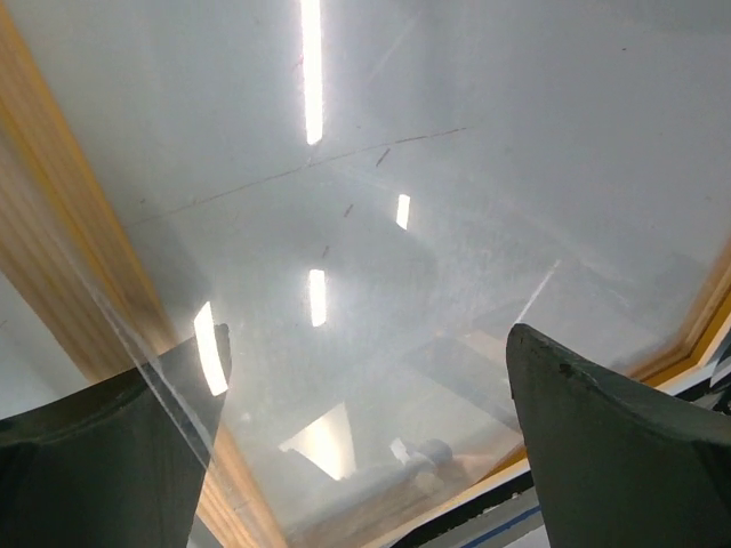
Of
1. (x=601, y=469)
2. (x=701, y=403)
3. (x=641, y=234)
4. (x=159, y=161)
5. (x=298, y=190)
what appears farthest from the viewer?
(x=701, y=403)

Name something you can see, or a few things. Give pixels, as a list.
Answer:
- clear pane (387,171)

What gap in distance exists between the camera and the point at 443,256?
0.182 metres

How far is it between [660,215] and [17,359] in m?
0.260

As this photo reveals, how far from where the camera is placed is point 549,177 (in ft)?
0.591

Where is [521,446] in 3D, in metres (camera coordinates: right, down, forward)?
(0.108, 0.120, 0.338)

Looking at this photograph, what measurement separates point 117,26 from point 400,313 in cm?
13.1

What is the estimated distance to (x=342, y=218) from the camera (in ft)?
0.496

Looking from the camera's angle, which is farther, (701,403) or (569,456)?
(701,403)

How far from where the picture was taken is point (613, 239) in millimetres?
226

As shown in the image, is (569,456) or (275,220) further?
(275,220)

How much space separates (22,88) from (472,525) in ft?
1.410

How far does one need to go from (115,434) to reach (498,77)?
5.21 inches

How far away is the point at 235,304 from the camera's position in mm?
154

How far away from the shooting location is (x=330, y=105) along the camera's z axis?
0.127m

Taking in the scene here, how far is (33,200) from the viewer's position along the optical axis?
100 millimetres

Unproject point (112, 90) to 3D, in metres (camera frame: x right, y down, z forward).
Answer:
(-0.053, -0.039, 0.104)

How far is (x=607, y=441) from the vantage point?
87 millimetres
